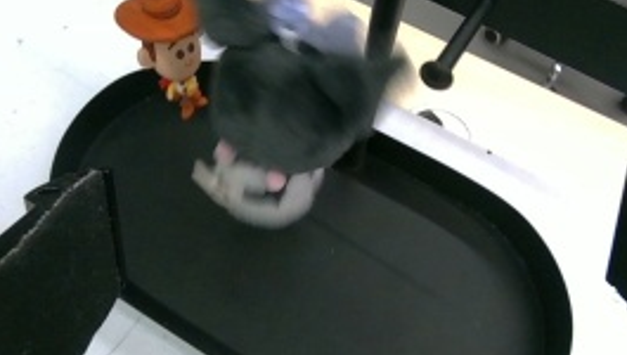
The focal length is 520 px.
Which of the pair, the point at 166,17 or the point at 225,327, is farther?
the point at 225,327

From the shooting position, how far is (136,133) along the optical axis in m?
0.326

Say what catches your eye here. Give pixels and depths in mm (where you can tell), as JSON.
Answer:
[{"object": "grey plush", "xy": [287, 105]}, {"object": "small cowboy charm", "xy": [169, 43], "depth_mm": 224}, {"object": "rack", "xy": [564, 8], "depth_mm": 135}]

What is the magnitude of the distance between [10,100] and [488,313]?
0.327 meters

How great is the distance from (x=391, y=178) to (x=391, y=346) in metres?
0.100

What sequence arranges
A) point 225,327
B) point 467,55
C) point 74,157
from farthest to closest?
point 467,55 > point 74,157 > point 225,327

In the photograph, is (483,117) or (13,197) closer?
(13,197)

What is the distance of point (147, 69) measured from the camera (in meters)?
0.313

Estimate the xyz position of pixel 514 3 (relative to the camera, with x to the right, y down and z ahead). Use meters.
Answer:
(0.056, -0.049, 0.143)

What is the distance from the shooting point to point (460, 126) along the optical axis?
365 millimetres

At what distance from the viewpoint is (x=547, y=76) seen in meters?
1.153

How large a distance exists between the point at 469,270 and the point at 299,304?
101 millimetres

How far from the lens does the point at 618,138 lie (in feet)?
1.210

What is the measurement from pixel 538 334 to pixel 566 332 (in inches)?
0.93

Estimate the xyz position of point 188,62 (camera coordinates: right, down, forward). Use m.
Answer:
(-0.060, -0.055, 0.246)

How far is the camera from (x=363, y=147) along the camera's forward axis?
0.311m

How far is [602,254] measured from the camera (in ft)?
1.022

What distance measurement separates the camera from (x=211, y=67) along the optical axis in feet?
1.041
